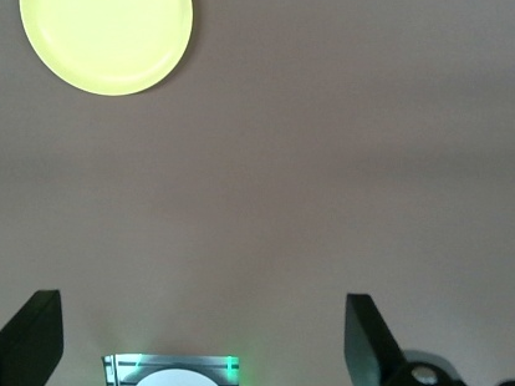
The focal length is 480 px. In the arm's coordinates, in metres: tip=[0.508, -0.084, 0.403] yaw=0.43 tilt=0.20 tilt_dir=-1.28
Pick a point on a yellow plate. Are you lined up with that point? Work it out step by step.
Yellow plate: at (107, 5)
Going straight down, the gripper lands at: (237, 73)
Gap right in the image ≈ -0.142 m
Gap up in the image ≈ 0.076 m
Image right, in the arm's axes = (cos(yaw), sin(yaw)) = (cos(0.43), sin(0.43)) = (0.909, 0.417)
Image up, in the arm's axes = (-sin(yaw), cos(yaw)) = (-0.417, 0.909)
Move = gap right × image right + gap up × image up = -0.142 × (0.909, 0.417) + 0.076 × (-0.417, 0.909) = (-0.161, 0.010) m
New position = tip + move = (0.508, -0.084) + (-0.161, 0.010) = (0.347, -0.074) m
Distance to move = √((-0.161)² + 0.010²) = 0.161 m
Lined up (within 0.02 m)? 0.161 ≥ 0.02, so no
